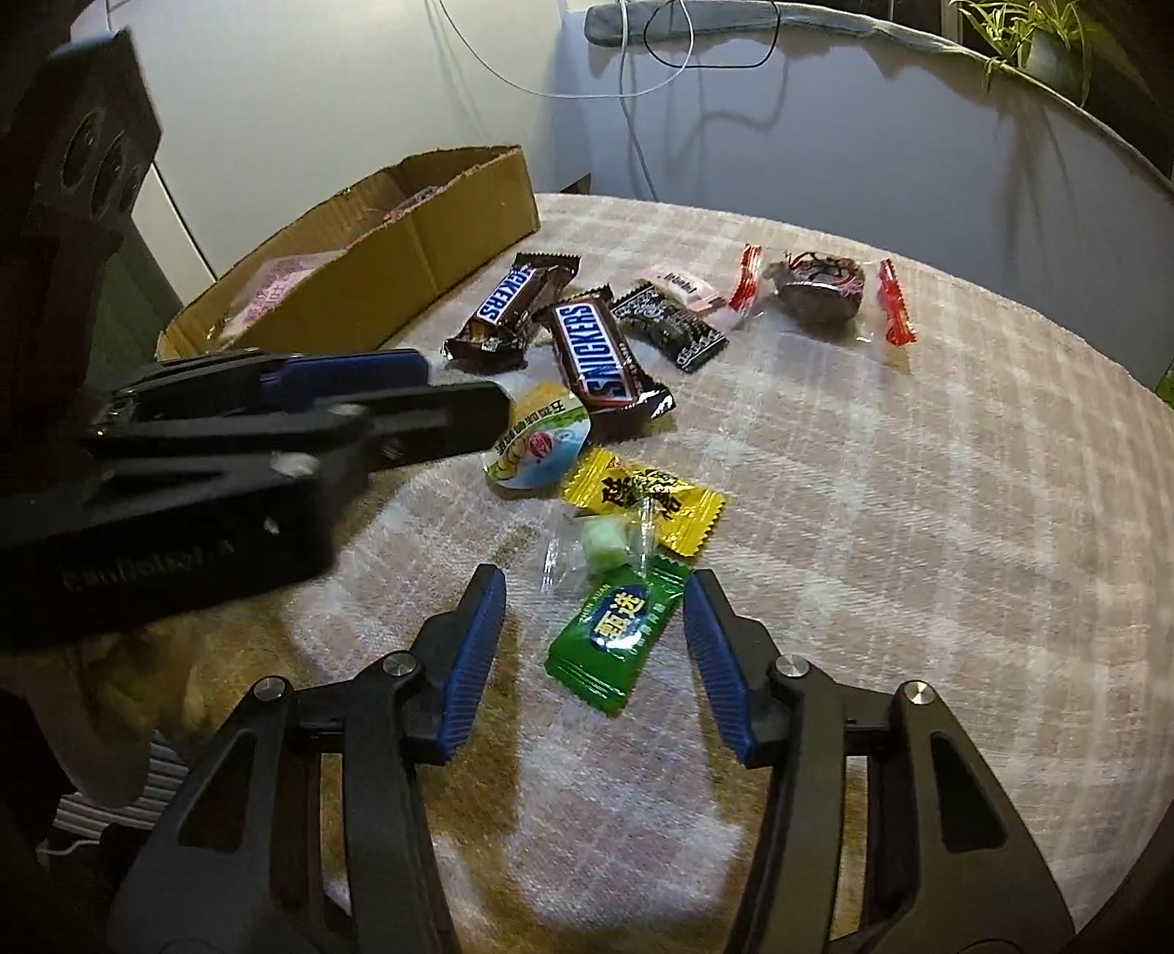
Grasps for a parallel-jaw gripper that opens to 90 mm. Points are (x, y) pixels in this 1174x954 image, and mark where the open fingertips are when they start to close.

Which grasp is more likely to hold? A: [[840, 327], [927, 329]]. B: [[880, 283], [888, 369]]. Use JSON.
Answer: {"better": "B", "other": "blocked"}

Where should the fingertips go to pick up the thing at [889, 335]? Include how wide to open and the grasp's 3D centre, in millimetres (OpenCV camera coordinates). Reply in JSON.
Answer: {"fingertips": [[868, 284], [910, 371]], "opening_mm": 69, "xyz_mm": [146, -69, 178]}

